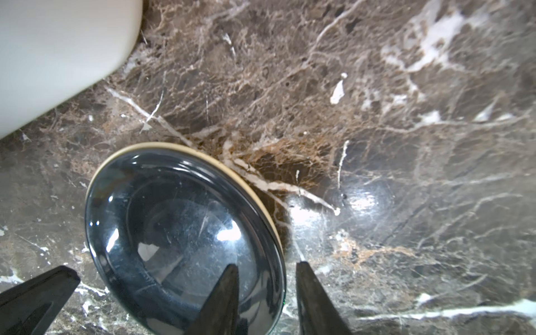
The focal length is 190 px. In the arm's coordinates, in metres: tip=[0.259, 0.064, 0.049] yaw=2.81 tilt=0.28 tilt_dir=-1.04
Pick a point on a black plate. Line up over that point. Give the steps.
Black plate: pixel (177, 220)
Going straight down, the gripper lands at: (272, 249)
Gap right in the image ≈ -0.069 m
Gap up in the image ≈ 0.005 m
Image right, in the arm's axes = (cos(yaw), sin(yaw)) = (cos(2.81), sin(2.81)) = (-0.946, 0.326)
Image up, in the arm's axes = (-sin(yaw), cos(yaw)) = (-0.326, -0.946)
Move = gap right × image right + gap up × image up = -0.069 × (-0.946, 0.326) + 0.005 × (-0.326, -0.946) = (0.064, -0.027) m
New position = tip + move = (0.259, 0.064) + (0.064, -0.027) = (0.323, 0.037) m
Distance to move = √(0.064² + (-0.027)²) = 0.069 m
Already lined up (within 0.02 m)? 0.069 ≥ 0.02, so no
